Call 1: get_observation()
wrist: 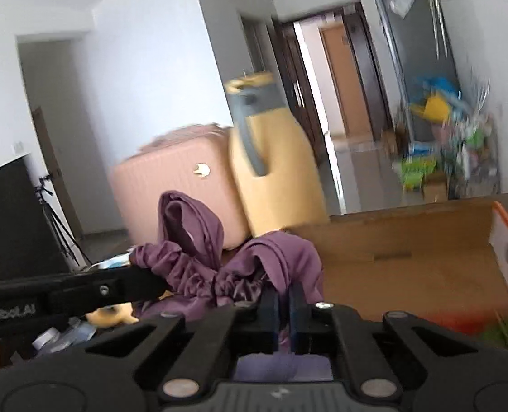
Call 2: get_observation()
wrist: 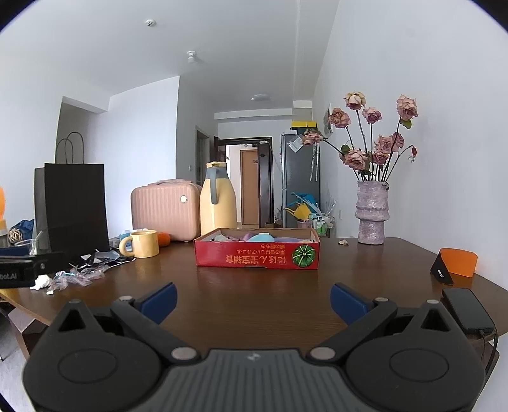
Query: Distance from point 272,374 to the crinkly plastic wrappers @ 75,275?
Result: approx 0.62 m
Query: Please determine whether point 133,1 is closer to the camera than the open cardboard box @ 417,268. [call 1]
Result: No
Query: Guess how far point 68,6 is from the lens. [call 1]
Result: I'd say 2.67 m.
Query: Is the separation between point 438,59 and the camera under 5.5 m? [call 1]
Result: Yes
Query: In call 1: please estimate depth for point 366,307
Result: It's about 0.37 m away.
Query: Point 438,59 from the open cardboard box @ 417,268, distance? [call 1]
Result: I'd say 2.72 m.
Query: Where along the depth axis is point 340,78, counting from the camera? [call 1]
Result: About 4.55 m.
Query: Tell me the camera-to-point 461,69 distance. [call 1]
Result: Roughly 2.13 m.
